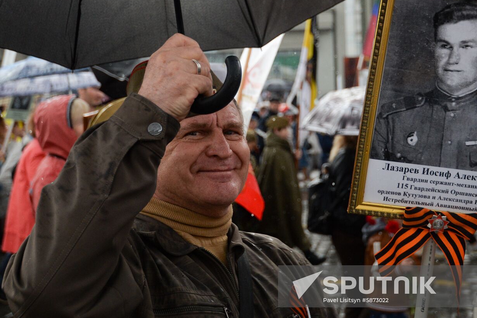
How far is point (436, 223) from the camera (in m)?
1.939
